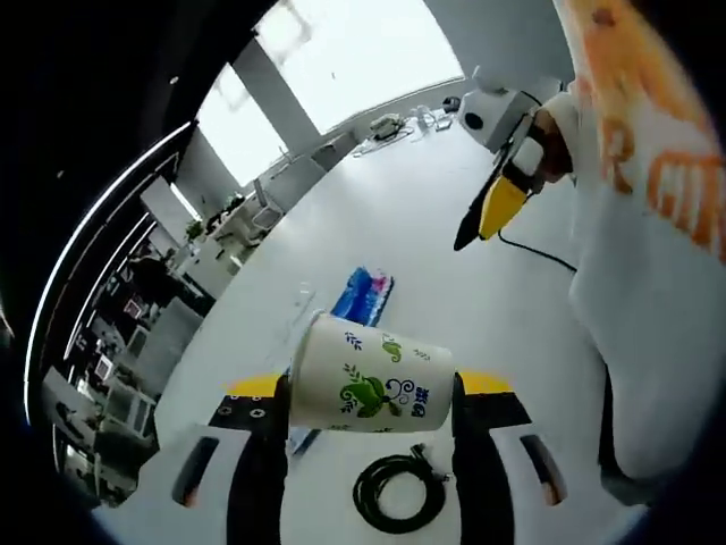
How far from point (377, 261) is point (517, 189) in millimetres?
376

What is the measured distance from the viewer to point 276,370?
422 millimetres

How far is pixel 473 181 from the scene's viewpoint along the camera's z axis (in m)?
0.552

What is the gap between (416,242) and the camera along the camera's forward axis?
49.1 centimetres

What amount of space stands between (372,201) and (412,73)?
185.5cm

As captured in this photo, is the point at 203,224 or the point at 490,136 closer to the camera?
the point at 490,136

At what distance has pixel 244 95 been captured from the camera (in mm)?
2350

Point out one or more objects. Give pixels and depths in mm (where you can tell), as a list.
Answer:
- tabletop [477, 284]: 346 mm
- coiled cable [395, 491]
- blue packet [365, 296]: 434 mm
- paper cup [369, 386]: 100 mm

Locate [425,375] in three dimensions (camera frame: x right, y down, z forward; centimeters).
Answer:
(2.7, 5.0, 10.5)

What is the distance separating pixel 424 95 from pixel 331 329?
2356mm

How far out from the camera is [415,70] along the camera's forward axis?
159.3 centimetres

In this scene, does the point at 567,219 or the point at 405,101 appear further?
the point at 405,101

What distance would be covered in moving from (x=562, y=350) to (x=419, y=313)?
0.732 feet

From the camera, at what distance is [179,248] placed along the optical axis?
4184mm

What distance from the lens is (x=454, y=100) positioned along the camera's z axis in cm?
114.4

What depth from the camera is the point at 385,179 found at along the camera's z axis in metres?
0.820

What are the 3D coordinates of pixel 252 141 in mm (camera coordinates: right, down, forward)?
(-1803, -1972, 2979)

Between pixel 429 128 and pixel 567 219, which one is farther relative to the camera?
pixel 429 128
